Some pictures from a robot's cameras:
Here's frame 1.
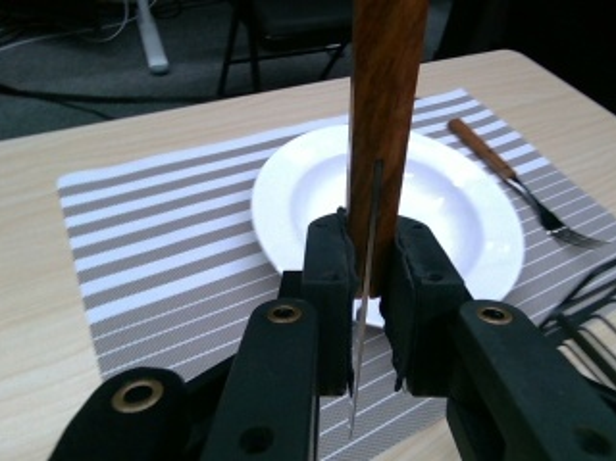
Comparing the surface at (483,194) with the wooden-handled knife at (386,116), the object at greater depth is the surface at (483,194).
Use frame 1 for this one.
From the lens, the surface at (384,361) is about 276 millimeters away.
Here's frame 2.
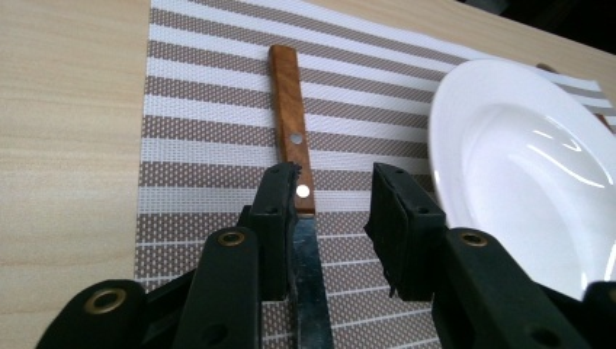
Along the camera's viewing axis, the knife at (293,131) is 157 millimeters out.
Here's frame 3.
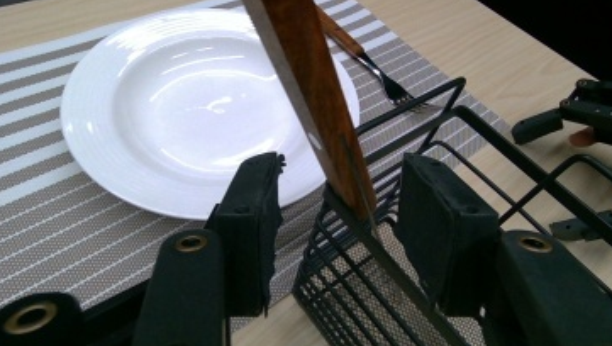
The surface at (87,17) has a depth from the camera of 353 millimeters.
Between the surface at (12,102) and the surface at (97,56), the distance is 78 millimeters.
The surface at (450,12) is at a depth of 449 millimeters.
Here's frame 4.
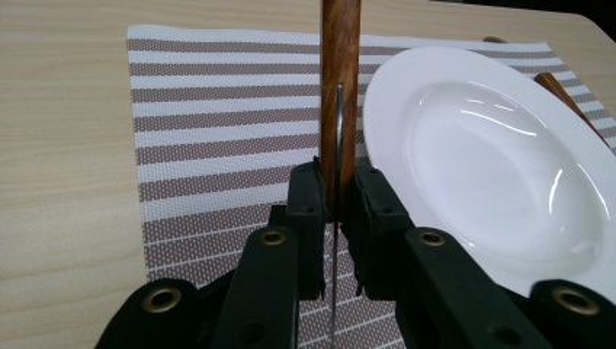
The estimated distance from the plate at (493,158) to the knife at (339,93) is 205 millimeters.
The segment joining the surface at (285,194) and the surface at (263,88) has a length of 86 millimeters.
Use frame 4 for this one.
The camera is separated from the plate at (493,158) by 241 millimeters.
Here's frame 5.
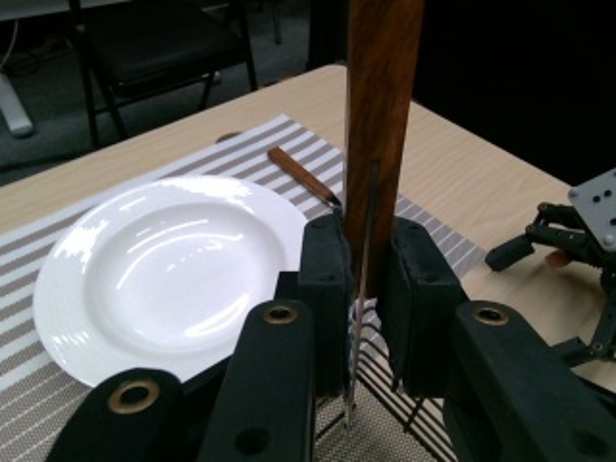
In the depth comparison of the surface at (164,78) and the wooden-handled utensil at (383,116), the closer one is the wooden-handled utensil at (383,116).
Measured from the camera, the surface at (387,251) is 94 millimeters away.
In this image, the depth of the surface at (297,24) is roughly 2313 millimeters.
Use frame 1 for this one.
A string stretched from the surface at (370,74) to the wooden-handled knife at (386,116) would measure 8 millimeters.
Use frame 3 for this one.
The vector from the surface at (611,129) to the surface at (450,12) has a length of 240 millimeters.
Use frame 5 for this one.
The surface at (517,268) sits 376 millimeters from the camera.
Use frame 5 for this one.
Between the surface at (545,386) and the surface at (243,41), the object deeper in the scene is the surface at (243,41).
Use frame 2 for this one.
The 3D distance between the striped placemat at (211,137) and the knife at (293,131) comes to 40 millimeters.
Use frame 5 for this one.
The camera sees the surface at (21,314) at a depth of 330 millimeters.
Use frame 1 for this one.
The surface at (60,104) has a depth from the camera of 1494 millimeters.
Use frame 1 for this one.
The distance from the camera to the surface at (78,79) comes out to 1589 millimeters.
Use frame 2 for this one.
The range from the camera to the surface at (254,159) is 151 millimeters.
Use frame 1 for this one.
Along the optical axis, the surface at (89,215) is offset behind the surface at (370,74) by 269 millimeters.
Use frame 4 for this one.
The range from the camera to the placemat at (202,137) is 194 millimeters.
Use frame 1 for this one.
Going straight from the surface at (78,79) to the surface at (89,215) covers 1522 millimeters.
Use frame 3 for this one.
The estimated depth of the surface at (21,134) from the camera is 269 millimeters.
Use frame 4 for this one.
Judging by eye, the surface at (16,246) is 142 millimeters from the camera.
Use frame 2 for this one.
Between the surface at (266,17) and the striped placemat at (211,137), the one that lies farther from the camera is the surface at (266,17).
